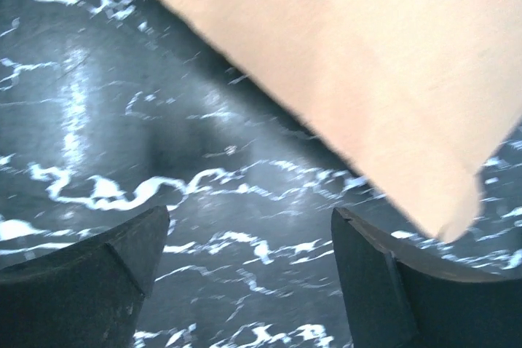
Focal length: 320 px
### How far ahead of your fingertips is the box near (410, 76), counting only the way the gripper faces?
9cm

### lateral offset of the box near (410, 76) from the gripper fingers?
right: 10cm

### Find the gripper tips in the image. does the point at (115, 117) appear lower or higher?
higher

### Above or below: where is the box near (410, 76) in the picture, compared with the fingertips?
above

